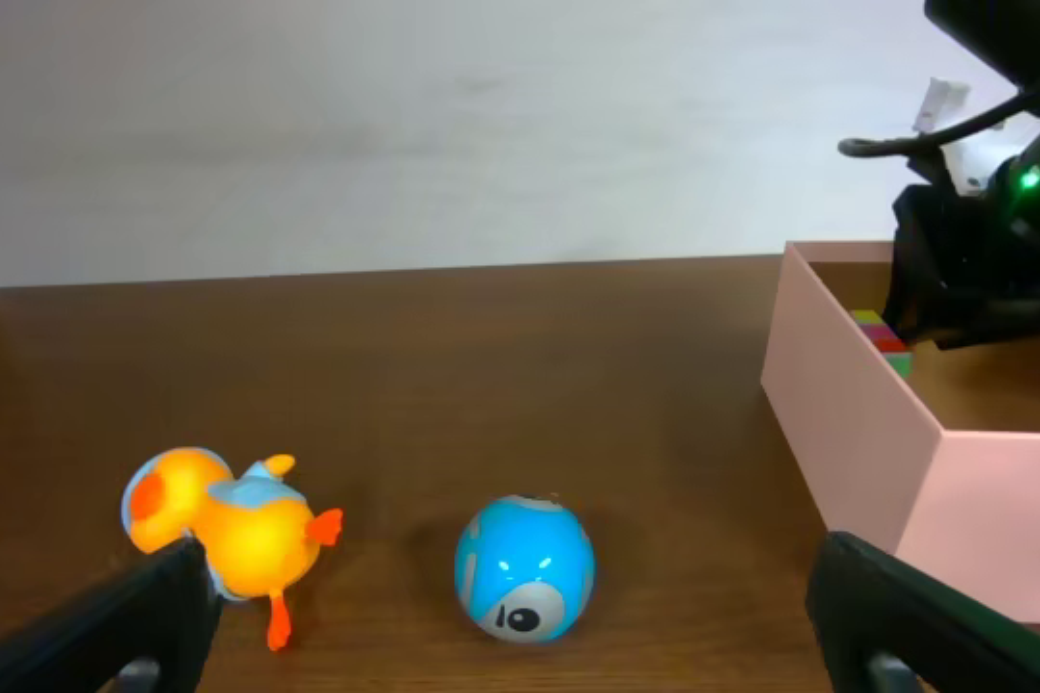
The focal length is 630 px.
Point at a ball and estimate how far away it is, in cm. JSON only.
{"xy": [522, 547], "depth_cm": 24.4}
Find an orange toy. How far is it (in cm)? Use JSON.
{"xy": [249, 518], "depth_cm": 27.2}
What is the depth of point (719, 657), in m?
0.259
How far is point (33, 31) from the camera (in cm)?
51.6
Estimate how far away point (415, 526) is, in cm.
33.1
